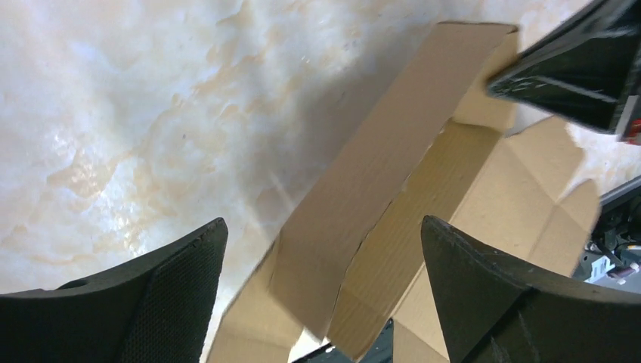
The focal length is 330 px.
front-most of the spot at pixel (556,259), the spot at pixel (311,206) = the spot at pixel (311,206)
the spot at pixel (602,277) depth (from camera) = 452mm
the spot at pixel (240,127) distance from lens = 240mm
range to the spot at pixel (203,30) = 213mm
lens-to-spot at pixel (345,198) distance = 172mm
